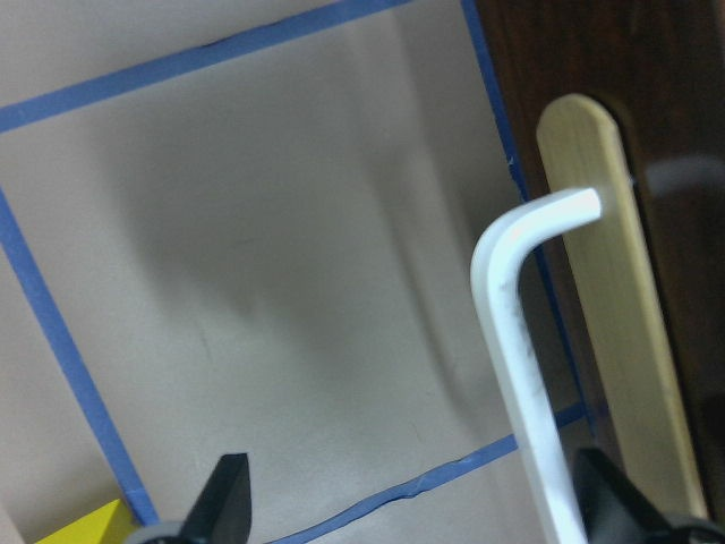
1. Which is further into the scene, the point at (159, 62) or the point at (687, 26)?
the point at (159, 62)
2. Which is further into the scene, the point at (416, 427) or the point at (600, 132)?
the point at (416, 427)
3. Which is further into the scene, the point at (595, 90) or the point at (224, 188)?
the point at (224, 188)
4. distance from camera to the point at (118, 287), in inches?
~9.7 inches
5. Estimate the distance that separates the point at (159, 62) and the point at (118, 287). Measure in inches.
~4.1 inches
